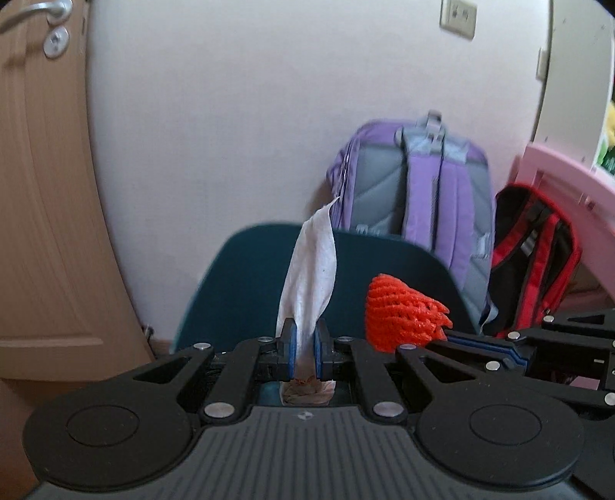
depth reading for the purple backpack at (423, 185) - 41.7 centimetres
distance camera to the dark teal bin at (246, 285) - 30.1 centimetres
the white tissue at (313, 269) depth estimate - 13.7 centimetres
